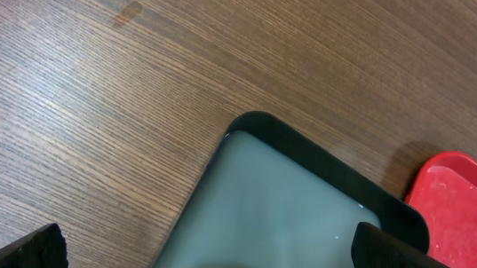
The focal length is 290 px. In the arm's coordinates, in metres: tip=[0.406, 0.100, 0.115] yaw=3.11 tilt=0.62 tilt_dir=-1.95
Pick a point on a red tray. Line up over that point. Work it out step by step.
Red tray: pixel (450, 195)
Spot straight below the gripper: (167, 201)
Gap right in the picture ≈ 0.280 m
Gap up in the picture ≈ 0.000 m
Picture right, in the arm's axes = (cos(yaw), sin(yaw)) = (cos(3.11), sin(3.11)) = (-1.000, 0.032)
Picture up, in the arm's axes = (-sin(yaw), cos(yaw)) = (-0.032, -1.000)
Move = gap right × picture right + gap up × picture up = 0.280 × (-1.000, 0.032) + 0.000 × (-0.032, -1.000) = (-0.280, 0.009) m
Goal = tip + move = (0.406, 0.100) + (-0.280, 0.009) = (0.126, 0.109) m
Distance to move = √((-0.280)² + 0.009²) = 0.280 m
Lined up before the move (within 0.02 m)? 0.280 ≥ 0.02, so no
